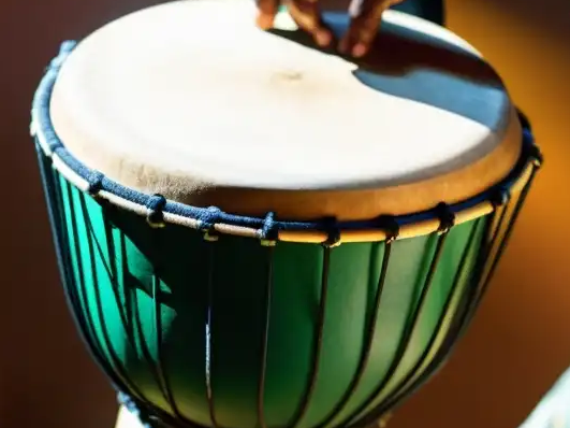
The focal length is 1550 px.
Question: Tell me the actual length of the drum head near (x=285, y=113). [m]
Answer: about 0.275 m

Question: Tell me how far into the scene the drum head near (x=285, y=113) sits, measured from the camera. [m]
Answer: about 0.908 m

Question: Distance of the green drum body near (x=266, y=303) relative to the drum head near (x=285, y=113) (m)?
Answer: about 0.111 m

